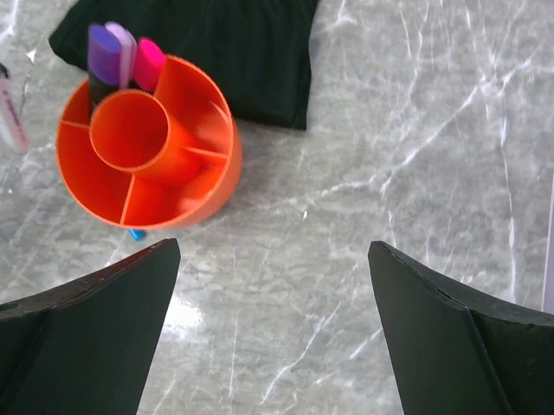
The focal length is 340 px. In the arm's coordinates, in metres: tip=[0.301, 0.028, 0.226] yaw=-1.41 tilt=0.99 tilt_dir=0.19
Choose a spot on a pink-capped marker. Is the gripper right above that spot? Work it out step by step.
Pink-capped marker: at (149, 60)
Spot straight below the gripper: (287, 245)
Offset right in the picture ≈ -0.105 m
Offset up in the picture ≈ 0.144 m
Picture right, in the arm's axes = (cos(yaw), sin(yaw)) = (cos(-1.41), sin(-1.41)) = (0.160, -0.987)
Picture up, in the arm's axes = (-sin(yaw), cos(yaw)) = (0.987, 0.160)
Move = offset right * picture right + offset up * picture up = -0.105 * (0.160, -0.987) + 0.144 * (0.987, 0.160) = (0.125, 0.127) m
Goal = tip + move = (0.301, 0.028) + (0.125, 0.127) = (0.426, 0.155) m
Distance to move = sqrt(0.125^2 + 0.127^2) = 0.178 m
Lined up (within 0.02 m)? 0.178 >= 0.02, so no
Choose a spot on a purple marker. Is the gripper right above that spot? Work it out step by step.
Purple marker: at (105, 47)
Spot straight below the gripper: (287, 245)
Offset right in the picture ≈ -0.122 m
Offset up in the picture ≈ 0.136 m
Picture right, in the arm's axes = (cos(yaw), sin(yaw)) = (cos(-1.41), sin(-1.41)) = (0.160, -0.987)
Picture up, in the arm's axes = (-sin(yaw), cos(yaw)) = (0.987, 0.160)
Move = offset right * picture right + offset up * picture up = -0.122 * (0.160, -0.987) + 0.136 * (0.987, 0.160) = (0.115, 0.142) m
Goal = tip + move = (0.301, 0.028) + (0.115, 0.142) = (0.416, 0.170) m
Distance to move = sqrt(0.115^2 + 0.142^2) = 0.183 m
Lined up (within 0.02 m)? 0.183 >= 0.02, so no
